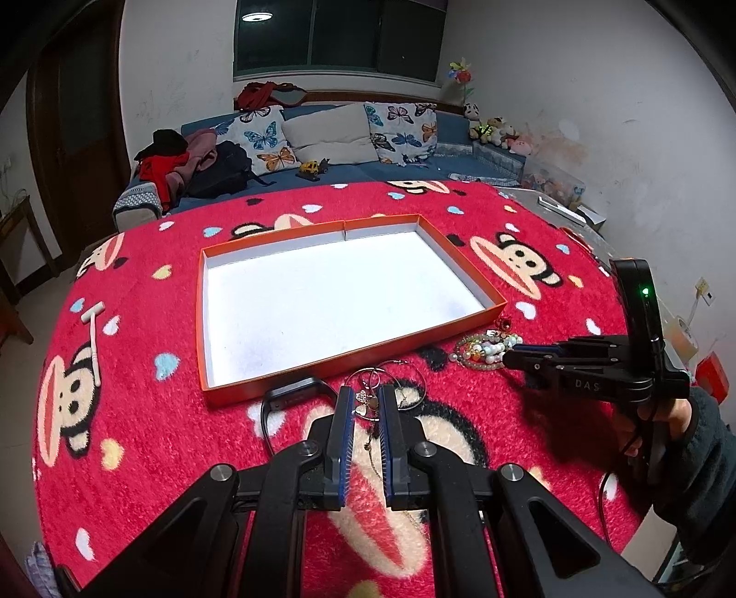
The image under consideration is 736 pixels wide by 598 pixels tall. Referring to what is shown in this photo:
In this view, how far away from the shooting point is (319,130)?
147.5cm

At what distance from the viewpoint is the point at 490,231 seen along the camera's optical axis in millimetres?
446

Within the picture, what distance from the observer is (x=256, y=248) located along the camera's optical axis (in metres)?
0.320

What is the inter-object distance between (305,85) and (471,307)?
2496 millimetres

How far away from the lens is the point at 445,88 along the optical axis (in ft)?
7.065

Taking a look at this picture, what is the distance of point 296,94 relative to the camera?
56.14 inches

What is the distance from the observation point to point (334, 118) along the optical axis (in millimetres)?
1472

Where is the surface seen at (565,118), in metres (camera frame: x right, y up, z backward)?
(1.440, 1.479, -1.286)

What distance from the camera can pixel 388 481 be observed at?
70mm

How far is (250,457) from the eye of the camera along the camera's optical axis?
0.180m

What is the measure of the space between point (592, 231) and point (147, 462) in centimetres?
101.5

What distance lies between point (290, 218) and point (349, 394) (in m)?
0.365

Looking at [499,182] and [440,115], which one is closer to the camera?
[499,182]

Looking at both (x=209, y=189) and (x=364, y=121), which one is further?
(x=364, y=121)

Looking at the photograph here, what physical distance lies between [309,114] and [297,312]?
172.5cm

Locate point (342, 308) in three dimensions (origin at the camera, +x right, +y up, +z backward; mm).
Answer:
(-27, 11, -288)

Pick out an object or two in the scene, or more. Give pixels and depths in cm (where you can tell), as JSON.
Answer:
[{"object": "black band", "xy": [299, 391]}, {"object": "sofa", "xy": [354, 172], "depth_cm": 146.6}, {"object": "empty orange box", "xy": [203, 321], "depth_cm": 23.6}]
